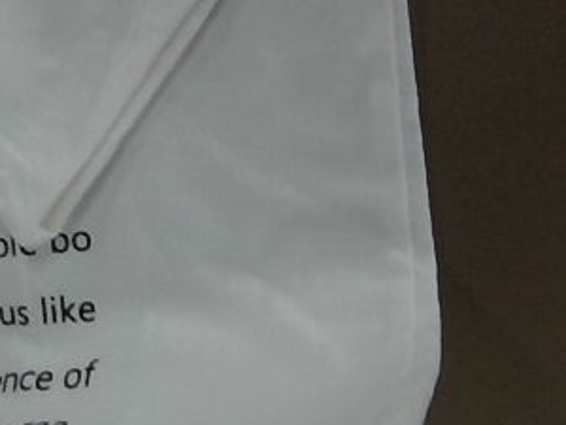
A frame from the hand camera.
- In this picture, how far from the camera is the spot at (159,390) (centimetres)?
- 27.3 cm.
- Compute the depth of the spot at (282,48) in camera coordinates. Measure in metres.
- 0.256 m.
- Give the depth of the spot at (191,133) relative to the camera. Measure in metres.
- 0.264 m.
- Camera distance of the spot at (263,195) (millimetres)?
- 263 mm.
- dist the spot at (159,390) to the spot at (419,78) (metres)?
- 0.124 m.
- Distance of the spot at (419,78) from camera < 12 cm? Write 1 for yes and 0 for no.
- 0
